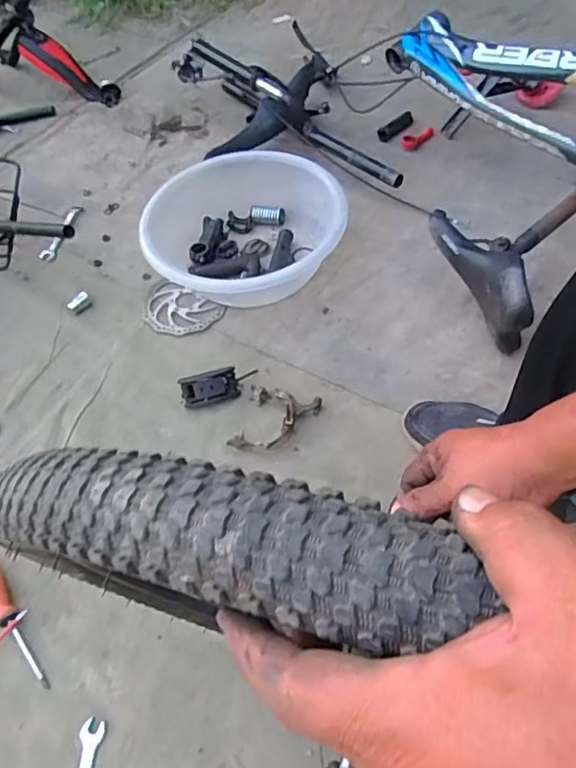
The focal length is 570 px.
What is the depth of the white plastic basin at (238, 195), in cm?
99.6
